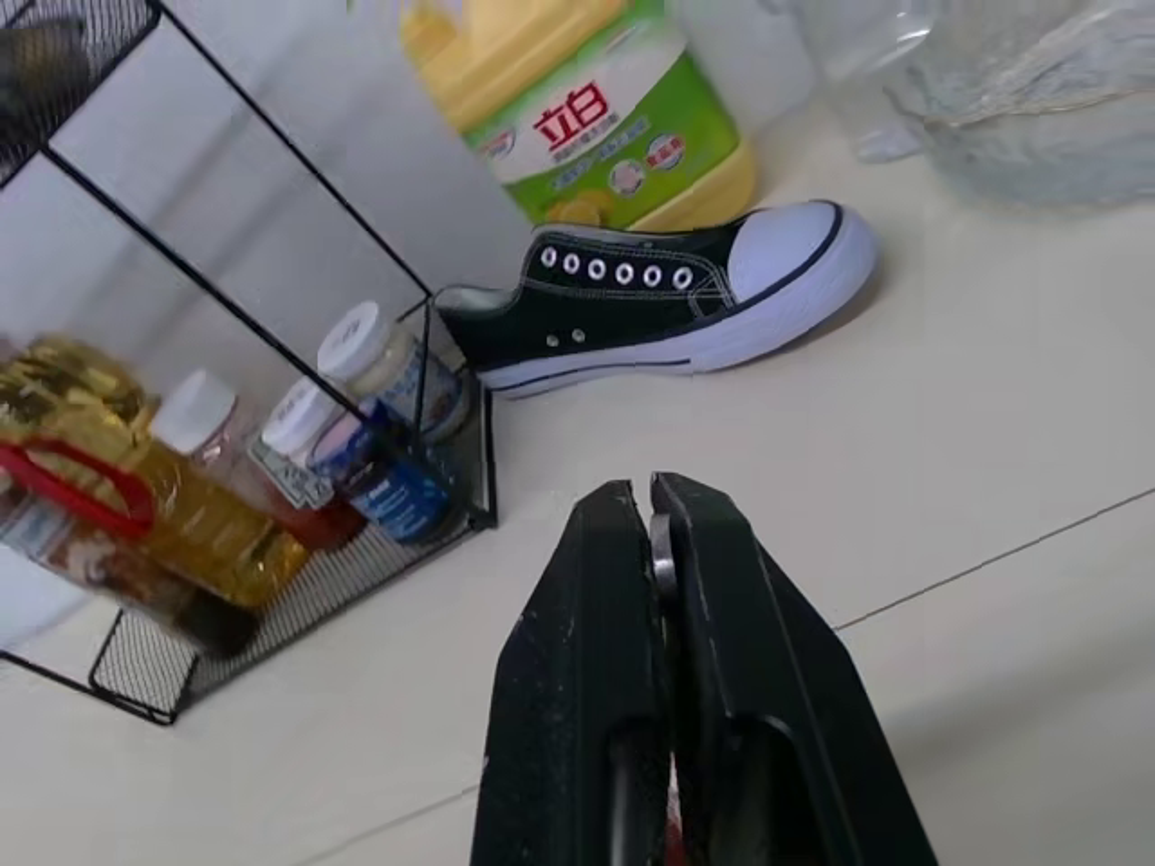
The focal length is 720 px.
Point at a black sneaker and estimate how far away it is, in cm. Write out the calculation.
Pixel: (661, 289)
Edges: (651, 236), (667, 370)
Apparent size = √((667 − 651)² + (370 − 236)²) = 135 px
Actual size ≈ 7.3 cm
Depth = focal length × actual size ÷ apparent size = 720 × 7.3 ÷ 135 = 38.9 cm
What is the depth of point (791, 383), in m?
0.346
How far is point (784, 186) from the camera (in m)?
0.458
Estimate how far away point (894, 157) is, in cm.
40.6
